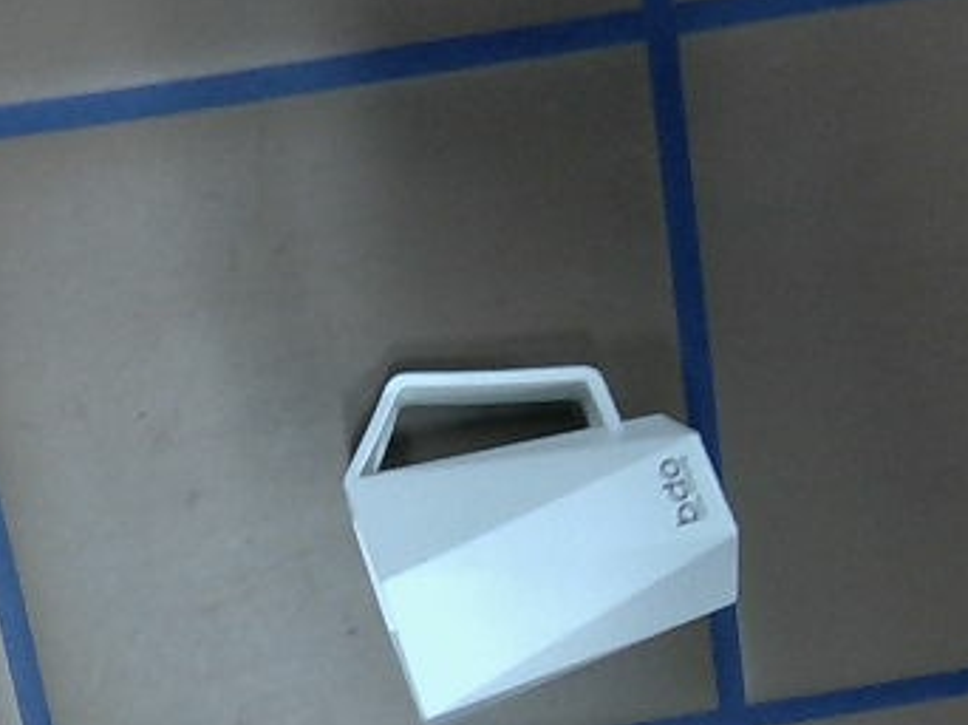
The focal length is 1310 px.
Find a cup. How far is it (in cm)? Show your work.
Pixel: (542, 576)
Endpoints: (366, 568), (699, 439)
Size in pixels = sqrt((699 - 366)^2 + (568 - 439)^2) = 357 px
Actual size ≈ 10.7 cm
Depth = focal length * actual size / size in pixels = 1310 * 10.7 / 357 = 39.3 cm
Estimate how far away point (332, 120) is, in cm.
41.2
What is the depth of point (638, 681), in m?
0.461
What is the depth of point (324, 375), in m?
0.430
